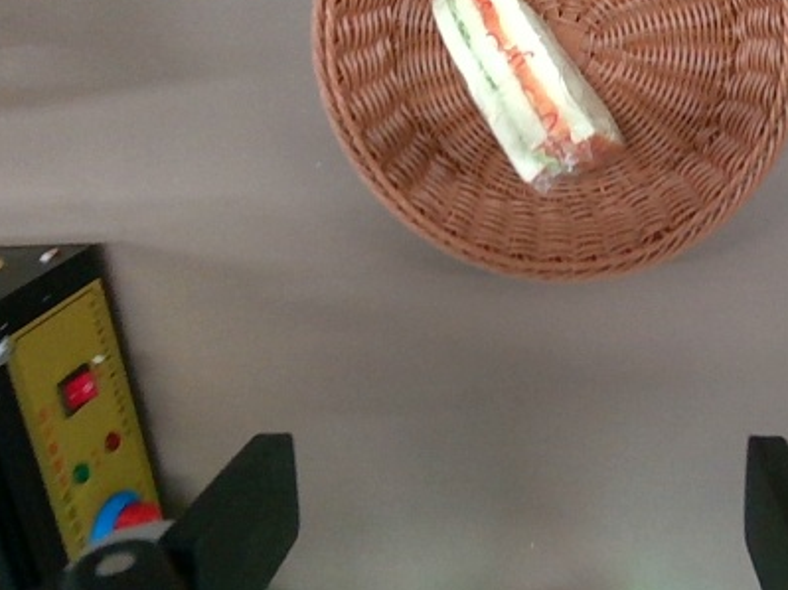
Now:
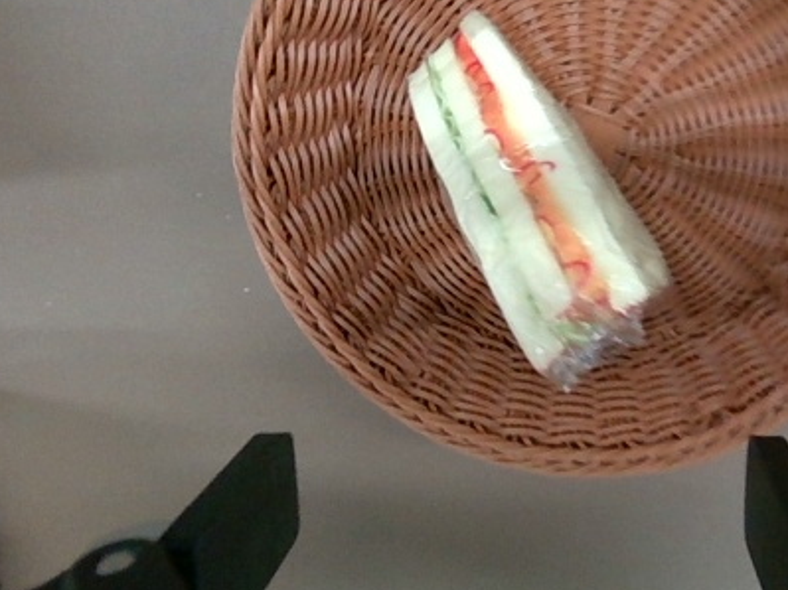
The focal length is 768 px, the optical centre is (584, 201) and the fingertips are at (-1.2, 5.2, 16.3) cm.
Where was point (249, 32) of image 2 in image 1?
out of view
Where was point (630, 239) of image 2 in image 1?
[586, 102]
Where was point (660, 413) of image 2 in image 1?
[619, 236]
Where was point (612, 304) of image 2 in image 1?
[572, 139]
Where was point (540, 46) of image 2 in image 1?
out of view
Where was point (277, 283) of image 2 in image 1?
[346, 149]
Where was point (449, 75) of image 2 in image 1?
out of view
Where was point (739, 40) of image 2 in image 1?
out of view
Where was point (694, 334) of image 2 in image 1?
[643, 183]
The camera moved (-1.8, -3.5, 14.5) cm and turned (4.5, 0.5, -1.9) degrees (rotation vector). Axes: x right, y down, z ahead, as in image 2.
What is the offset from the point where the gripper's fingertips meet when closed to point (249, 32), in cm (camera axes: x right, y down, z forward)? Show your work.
Match in image 1: out of view, so can't triangulate
Depth: about 30.3 cm
Right of the camera = (x - centre x) * depth / focal length = (249 - 584) * 30.3 / 768 = -13.2 cm
Down from the camera = (y - centre y) * depth / focal length = (32 - 201) * 30.3 / 768 = -6.7 cm
Offset = (right, down, depth) - fingertips = (-13.2, -6.7, 30.3) - (-1.2, 5.2, 16.3) = (-12.0, -11.9, 14.0) cm
If I closed now, would that point be between the fingertips? no
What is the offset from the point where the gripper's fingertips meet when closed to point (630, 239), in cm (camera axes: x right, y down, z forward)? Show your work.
Match in image 1: (586, 102)
Lens distortion: small
Corrected for the turn = (586, 102) rotated by (-4.5, -0.5, 1.9) degrees = (582, 163)
Parallax in y = 163 - 239 = -76 px
Pixels from centre = 163 - 201 = -38 px
Depth = (focal length * move down - pixels from centre * move ahead) / parallax = (768 * (-3.5) - (-38) * 14.5) / (-76) = (-2688 - (-551)) / (-76) = -2137 / (-76) = 28.1 cm
Right of the camera = (x - centre x) * depth / focal length = (630 - 584) * 28.1 / 768 = 1.7 cm
Down from the camera = (y - centre y) * depth / focal length = (239 - 201) * 28.1 / 768 = 1.4 cm
Offset = (right, down, depth) - fingertips = (1.7, 1.4, 28.1) - (-1.2, 5.2, 16.3) = (2.9, -3.8, 11.8) cm
If I closed now, would that point be between the fingertips? no
